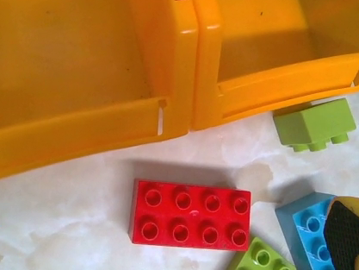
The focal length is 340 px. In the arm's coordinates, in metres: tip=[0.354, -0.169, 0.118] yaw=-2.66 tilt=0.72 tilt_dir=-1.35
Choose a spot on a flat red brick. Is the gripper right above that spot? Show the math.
Flat red brick: pixel (190, 213)
Spot straight below the gripper: (117, 189)
Offset right in the image ≈ 0.036 m
Offset up in the image ≈ -0.010 m
Image right, in the arm's axes = (cos(yaw), sin(yaw)) = (cos(-2.66), sin(-2.66)) = (-0.886, -0.463)
Image up, in the arm's axes = (-sin(yaw), cos(yaw)) = (0.463, -0.886)
Move = offset right × image right + offset up × image up = 0.036 × (-0.886, -0.463) + (-0.010) × (0.463, -0.886) = (-0.037, -0.008) m
Target = tip + move = (0.354, -0.169) + (-0.037, -0.008) = (0.317, -0.177) m
Distance to move = √((-0.037)² + (-0.008)²) = 0.038 m
Lined up (within 0.02 m)? 0.038 ≥ 0.02, so no
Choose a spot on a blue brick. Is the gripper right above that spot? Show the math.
Blue brick: pixel (306, 232)
Spot straight below the gripper: (117, 189)
Offset right in the image ≈ 0.105 m
Offset up in the image ≈ -0.022 m
Image right, in the arm's axes = (cos(yaw), sin(yaw)) = (cos(-2.66), sin(-2.66)) = (-0.886, -0.463)
Image up, in the arm's axes = (-sin(yaw), cos(yaw)) = (0.463, -0.886)
Move = offset right × image right + offset up × image up = 0.105 × (-0.886, -0.463) + (-0.022) × (0.463, -0.886) = (-0.103, -0.029) m
Target = tip + move = (0.354, -0.169) + (-0.103, -0.029) = (0.251, -0.198) m
Distance to move = √((-0.103)² + (-0.029)²) = 0.107 m
Lined up (within 0.02 m)? 0.107 ≥ 0.02, so no
